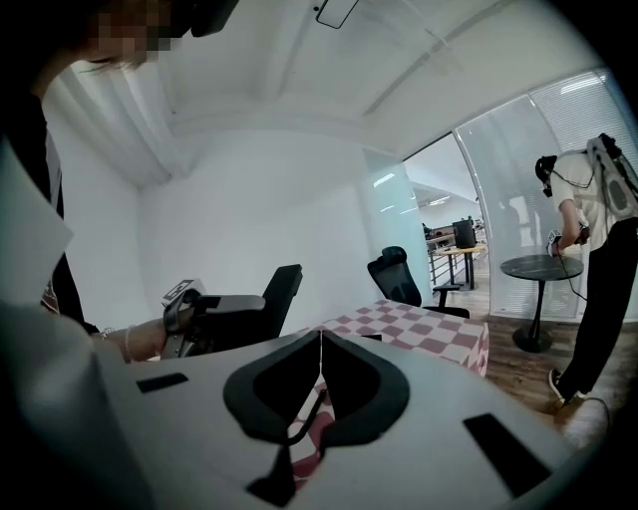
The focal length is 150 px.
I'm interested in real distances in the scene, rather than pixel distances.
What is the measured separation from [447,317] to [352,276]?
100.4 cm

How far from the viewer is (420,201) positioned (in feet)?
9.248

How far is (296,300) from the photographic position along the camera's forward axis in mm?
1243

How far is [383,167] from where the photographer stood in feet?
5.703

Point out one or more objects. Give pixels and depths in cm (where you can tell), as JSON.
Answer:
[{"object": "office chair", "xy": [404, 278], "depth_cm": 125.0}, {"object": "handset", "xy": [272, 296], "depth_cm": 19.1}, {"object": "round table", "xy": [543, 268]}]

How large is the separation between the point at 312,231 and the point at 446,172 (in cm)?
280.4

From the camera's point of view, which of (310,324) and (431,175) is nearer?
(310,324)

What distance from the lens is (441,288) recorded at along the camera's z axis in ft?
3.541

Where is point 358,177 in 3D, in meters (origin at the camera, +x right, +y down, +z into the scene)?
(0.433, -0.888, 1.587)

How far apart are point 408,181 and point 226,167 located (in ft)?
7.450

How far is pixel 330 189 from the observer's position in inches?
56.91

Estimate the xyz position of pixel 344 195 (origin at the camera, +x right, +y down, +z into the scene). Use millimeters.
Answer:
(250, -624, 1505)

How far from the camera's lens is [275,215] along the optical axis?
1.224 m

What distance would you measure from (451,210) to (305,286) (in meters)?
3.711

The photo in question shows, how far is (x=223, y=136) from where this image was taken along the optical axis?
1.058 metres

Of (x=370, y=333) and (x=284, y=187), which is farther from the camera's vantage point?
(x=284, y=187)

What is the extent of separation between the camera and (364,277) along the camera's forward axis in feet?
5.013

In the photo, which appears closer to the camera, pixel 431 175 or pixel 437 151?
pixel 437 151
